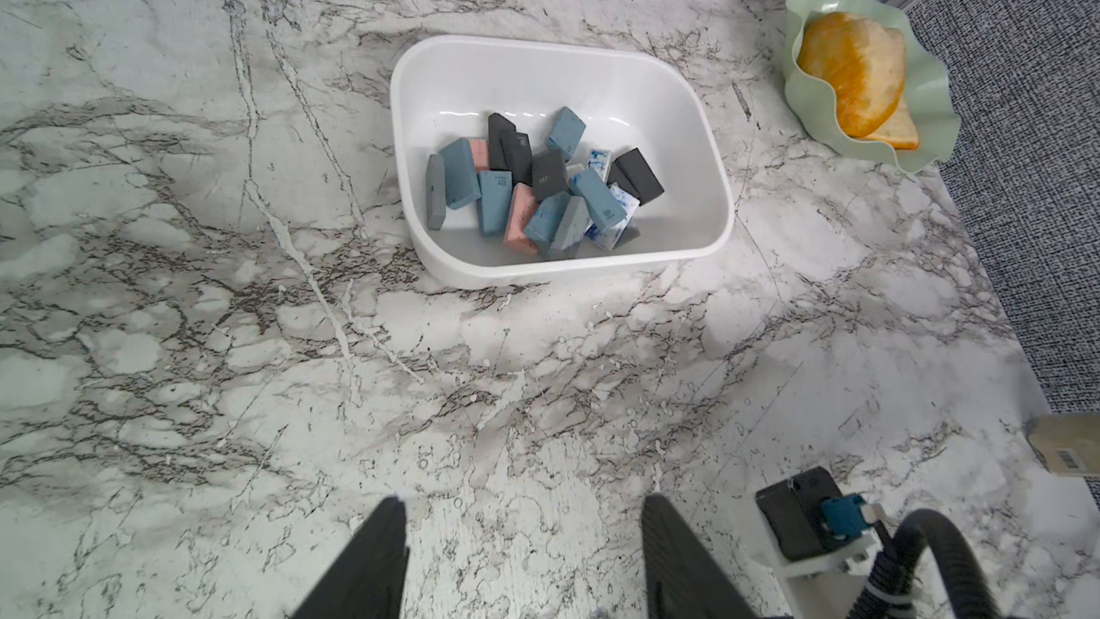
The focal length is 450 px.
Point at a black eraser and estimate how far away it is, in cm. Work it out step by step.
Position in the image: (631, 162)
Endpoints: (617, 156), (647, 202)
Span in pixels = √((647 − 617)² + (202 − 156)²) = 55 px
Actual span ≈ 4.4 cm
Distance = focal length × actual span ÷ span in pixels = 450 × 4.4 ÷ 55 = 36.0 cm
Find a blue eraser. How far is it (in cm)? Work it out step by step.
Position in the image: (459, 162)
Endpoints: (454, 141), (465, 205)
Span in pixels = √((465 − 454)² + (205 − 141)²) = 65 px
Actual span ≈ 4.6 cm
Distance = focal length × actual span ÷ span in pixels = 450 × 4.6 ÷ 65 = 31.8 cm
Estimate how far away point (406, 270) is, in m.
0.309
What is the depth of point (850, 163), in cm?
50.0
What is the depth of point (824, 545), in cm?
19.9
